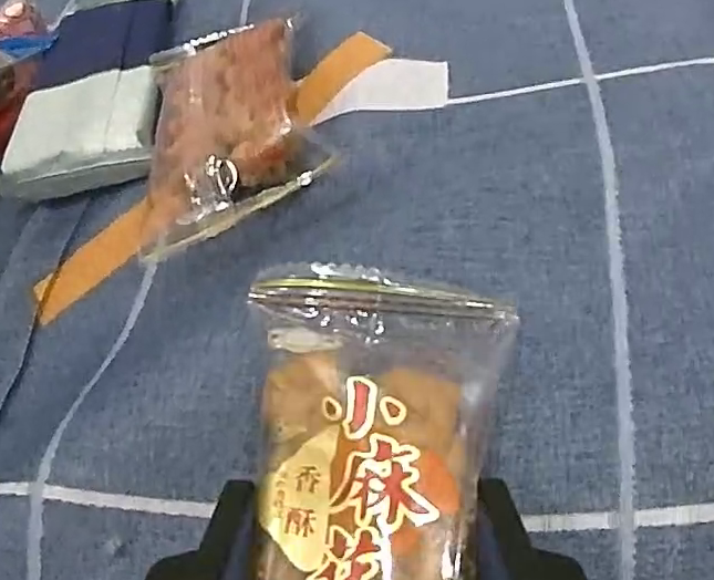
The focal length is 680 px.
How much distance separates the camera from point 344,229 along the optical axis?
0.174 metres

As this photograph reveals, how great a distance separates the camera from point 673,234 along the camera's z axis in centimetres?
14.7

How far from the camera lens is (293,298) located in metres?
0.134

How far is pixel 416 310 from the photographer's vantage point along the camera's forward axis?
0.434 feet

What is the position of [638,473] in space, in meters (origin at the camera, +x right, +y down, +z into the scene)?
(0.054, 0.035, 0.118)

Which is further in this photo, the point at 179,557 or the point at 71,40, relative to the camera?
the point at 71,40

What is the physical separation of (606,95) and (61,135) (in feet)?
0.566

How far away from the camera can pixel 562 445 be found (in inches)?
4.96

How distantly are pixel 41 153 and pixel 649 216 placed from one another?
0.185m

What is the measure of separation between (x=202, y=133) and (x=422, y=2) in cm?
10.0

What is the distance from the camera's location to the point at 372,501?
108 mm

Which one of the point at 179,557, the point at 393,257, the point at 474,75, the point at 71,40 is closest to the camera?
the point at 179,557

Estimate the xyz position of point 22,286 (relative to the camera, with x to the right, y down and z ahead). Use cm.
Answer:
(-10.6, -0.2, 19.8)

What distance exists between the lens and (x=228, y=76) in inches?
7.99

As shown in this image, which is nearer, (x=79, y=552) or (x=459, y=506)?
(x=459, y=506)

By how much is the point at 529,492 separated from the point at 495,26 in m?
0.156

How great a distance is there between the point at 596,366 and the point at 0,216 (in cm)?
20.8

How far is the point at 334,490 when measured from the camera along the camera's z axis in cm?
10.9

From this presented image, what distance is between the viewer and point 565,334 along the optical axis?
0.140m

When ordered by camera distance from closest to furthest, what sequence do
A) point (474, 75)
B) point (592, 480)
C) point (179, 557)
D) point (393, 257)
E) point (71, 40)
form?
point (179, 557) < point (592, 480) < point (393, 257) < point (474, 75) < point (71, 40)

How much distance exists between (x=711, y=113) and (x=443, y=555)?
0.459ft

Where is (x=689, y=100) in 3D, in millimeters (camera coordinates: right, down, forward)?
(94, -55, 171)

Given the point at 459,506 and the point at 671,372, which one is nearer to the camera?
the point at 459,506
